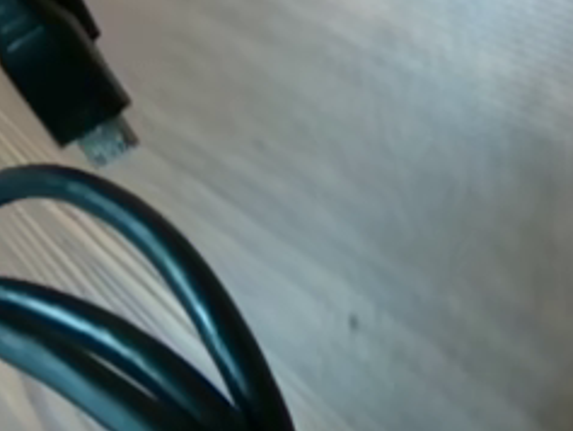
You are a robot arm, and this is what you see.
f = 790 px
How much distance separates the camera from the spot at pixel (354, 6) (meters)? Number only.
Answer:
0.281
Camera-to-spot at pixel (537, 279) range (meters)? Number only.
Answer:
0.237
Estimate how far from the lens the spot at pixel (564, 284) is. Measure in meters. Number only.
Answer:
0.231
